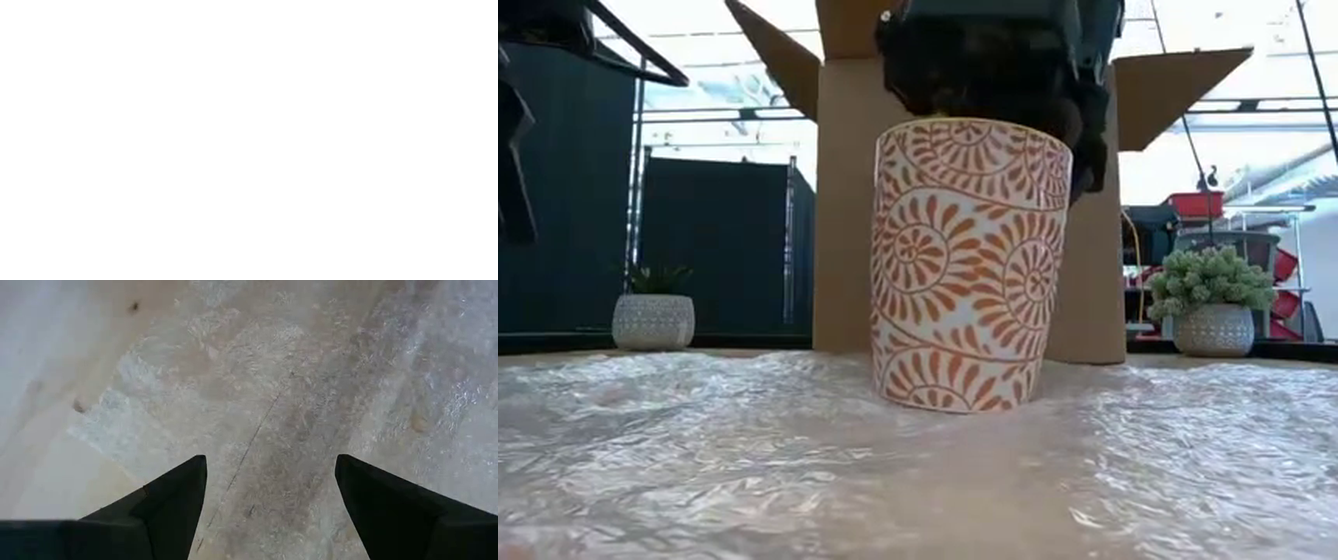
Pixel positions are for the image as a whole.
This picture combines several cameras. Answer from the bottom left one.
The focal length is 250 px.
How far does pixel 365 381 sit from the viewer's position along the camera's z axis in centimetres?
18.9

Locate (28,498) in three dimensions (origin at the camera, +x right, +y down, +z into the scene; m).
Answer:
(-0.177, 0.061, 0.198)

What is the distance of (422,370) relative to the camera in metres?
0.19

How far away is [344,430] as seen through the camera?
0.612 feet

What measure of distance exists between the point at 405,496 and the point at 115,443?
0.20 metres

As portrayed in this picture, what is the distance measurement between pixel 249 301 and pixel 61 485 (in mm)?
209

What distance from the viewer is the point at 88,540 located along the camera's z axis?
0.129ft

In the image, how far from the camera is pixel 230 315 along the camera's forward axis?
204 mm

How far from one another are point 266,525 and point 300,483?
1.55 inches

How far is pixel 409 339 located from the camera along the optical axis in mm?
191

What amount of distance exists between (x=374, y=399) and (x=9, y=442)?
0.29 meters

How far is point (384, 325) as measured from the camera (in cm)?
19.3

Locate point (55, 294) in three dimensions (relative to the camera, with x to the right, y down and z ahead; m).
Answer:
(-0.171, -0.112, 0.218)

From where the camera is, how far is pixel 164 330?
0.21 m

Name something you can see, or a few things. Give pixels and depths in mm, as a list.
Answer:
- bubble wrap (311, 374): 193 mm
